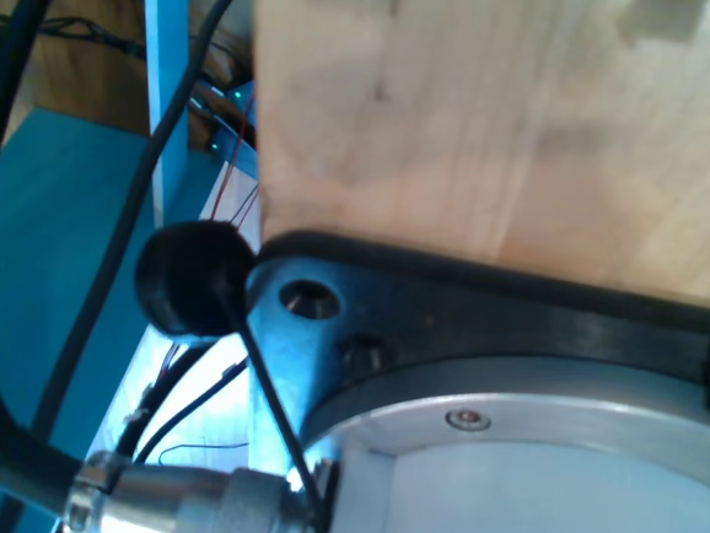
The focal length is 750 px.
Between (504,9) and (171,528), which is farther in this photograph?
(171,528)

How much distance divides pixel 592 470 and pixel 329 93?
8.2cm

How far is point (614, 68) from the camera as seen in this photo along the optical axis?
0.10 metres

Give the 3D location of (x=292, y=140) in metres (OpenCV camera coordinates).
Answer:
(-0.010, -0.020, 0.121)

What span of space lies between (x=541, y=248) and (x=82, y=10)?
1.09 metres

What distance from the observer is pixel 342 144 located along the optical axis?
12.0 cm

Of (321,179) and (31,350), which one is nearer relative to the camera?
(321,179)

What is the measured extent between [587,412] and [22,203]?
1.12 metres

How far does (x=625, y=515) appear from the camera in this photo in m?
0.13

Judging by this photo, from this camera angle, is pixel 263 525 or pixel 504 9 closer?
pixel 504 9

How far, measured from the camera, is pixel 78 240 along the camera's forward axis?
108.5cm

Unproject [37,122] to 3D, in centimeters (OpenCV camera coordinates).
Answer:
(-50.5, -22.9, 120.0)

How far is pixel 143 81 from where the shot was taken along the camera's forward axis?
1151mm

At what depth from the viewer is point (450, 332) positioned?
0.464 feet

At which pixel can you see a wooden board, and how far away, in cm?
(484,112), 11.1 cm

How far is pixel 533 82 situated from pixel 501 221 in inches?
1.08

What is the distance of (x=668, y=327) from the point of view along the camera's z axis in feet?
0.43

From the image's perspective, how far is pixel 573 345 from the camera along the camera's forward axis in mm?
136
